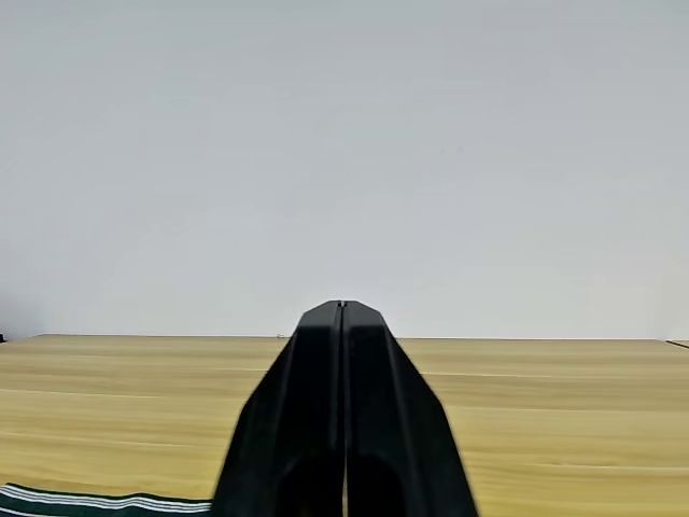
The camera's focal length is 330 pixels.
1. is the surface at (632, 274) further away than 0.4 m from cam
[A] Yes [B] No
A
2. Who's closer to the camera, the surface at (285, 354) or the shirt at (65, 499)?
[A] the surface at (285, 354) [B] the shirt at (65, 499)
A
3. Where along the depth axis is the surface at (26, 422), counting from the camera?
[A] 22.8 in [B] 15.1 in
B
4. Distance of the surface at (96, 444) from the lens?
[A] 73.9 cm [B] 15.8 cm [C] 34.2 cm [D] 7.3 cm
C
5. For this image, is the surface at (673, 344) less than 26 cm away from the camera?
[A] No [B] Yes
A
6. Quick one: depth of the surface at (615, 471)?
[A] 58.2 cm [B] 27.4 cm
B
